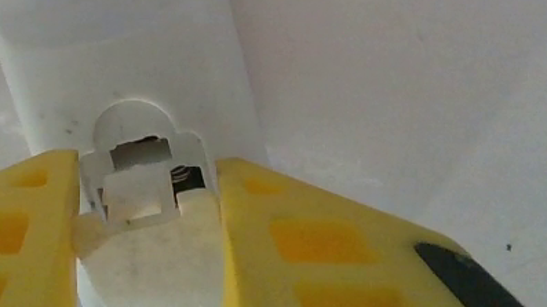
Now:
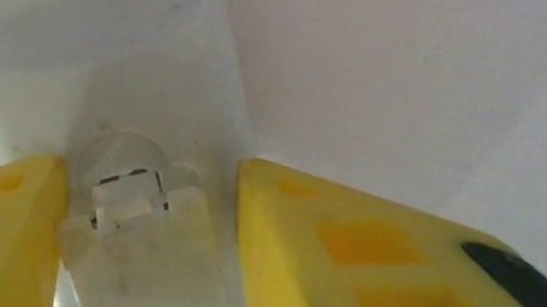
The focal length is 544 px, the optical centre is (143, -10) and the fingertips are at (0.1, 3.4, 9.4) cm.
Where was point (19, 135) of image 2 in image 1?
[45, 104]
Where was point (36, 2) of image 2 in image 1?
out of view
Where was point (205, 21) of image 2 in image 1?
[205, 2]
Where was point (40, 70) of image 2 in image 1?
[62, 46]
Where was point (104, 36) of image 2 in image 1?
[116, 15]
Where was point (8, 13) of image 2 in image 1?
out of view
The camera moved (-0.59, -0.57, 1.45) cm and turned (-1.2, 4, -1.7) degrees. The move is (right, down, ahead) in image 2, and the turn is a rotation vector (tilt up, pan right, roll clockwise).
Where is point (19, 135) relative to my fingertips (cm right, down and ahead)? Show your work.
Same point in image 1: (45, 104)
Lens distortion: small
With the camera's turn undone = (45, 104) rotated by (1.2, -4, 1.7) degrees = (2, 90)
Parallax in y = 90 - 135 = -45 px
Pixels from centre = 90 - (-10) = 100 px
Depth = (focal length * move down - pixels from centre * move ahead) / parallax = (544 * (-0.57) - 100 * 1.45) / (-45) = (-310.08 - 145) / (-45) = -455.08 / (-45) = 10.1 cm
Right of the camera = (x - centre x) * depth / focal length = (19 - 143) * 10.1 / 544 = -2.3 cm
Down from the camera = (y - centre y) * depth / focal length = (135 - (-10)) * 10.1 / 544 = 2.7 cm
From the fingertips = (right, down, depth) - fingertips = (-2.3, 2.7, 10.1) - (0.1, 3.4, 9.4) = (-2.4, -0.7, 0.7) cm
Between the fingers? maybe
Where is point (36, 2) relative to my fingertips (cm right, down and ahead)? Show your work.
Same point in image 1: out of view, so can't triangulate
Depth ~ 8.8 cm
Right of the camera = (x - centre x) * depth / focal length = (36 - 143) * 8.8 / 544 = -1.7 cm
Down from the camera = (y - centre y) * depth / focal length = (2 - (-10)) * 8.8 / 544 = 0.2 cm
From the fingertips = (right, down, depth) - fingertips = (-1.7, 0.2, 8.8) - (0.1, 3.4, 9.4) = (-1.8, -3.2, -0.6) cm
Between the fingers? no
